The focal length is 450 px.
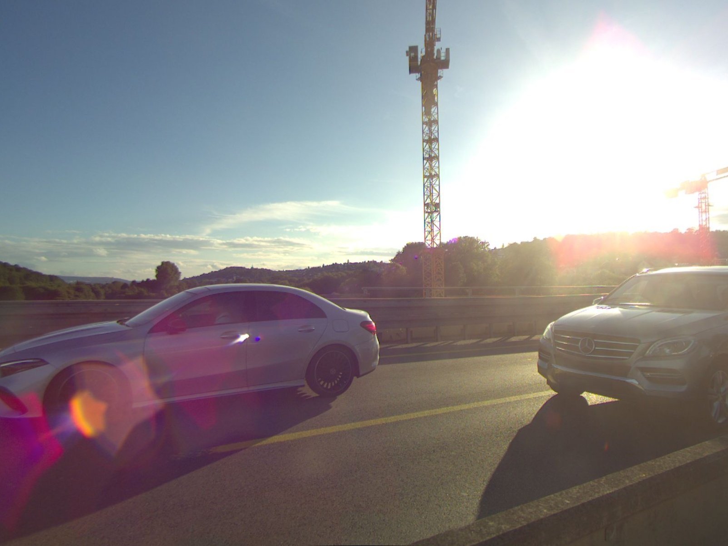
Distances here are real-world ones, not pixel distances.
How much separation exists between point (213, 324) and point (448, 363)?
4542 mm

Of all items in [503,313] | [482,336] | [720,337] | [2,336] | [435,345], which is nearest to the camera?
[720,337]

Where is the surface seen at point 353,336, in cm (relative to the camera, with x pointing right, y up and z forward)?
(-15, -81, 597)

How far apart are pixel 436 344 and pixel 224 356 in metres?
6.72

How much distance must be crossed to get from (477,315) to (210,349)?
929 cm

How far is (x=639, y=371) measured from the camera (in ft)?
17.6

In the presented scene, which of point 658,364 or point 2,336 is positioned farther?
point 2,336

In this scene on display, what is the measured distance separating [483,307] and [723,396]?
26.3ft

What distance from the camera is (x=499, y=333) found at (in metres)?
13.4

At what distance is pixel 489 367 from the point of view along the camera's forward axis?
7773 mm

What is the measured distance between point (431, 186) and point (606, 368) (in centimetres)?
6064

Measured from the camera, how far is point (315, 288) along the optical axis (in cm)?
611

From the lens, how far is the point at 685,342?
5.08 m

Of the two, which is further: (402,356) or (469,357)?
(469,357)

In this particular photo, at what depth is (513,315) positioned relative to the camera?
44.5 ft

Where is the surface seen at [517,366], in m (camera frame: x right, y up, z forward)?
(2.80, -1.63, 8.13)

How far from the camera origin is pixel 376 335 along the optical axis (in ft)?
20.1

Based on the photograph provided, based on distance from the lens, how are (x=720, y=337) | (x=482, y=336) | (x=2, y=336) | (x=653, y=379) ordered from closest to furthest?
(x=720, y=337) < (x=653, y=379) < (x=2, y=336) < (x=482, y=336)

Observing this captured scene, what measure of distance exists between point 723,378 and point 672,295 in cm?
289

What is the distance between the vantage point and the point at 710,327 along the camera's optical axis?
16.8 feet

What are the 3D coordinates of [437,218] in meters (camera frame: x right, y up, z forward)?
(10.32, 7.41, 63.62)

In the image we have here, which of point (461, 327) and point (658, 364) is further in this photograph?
point (461, 327)

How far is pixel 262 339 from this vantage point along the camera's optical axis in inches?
214
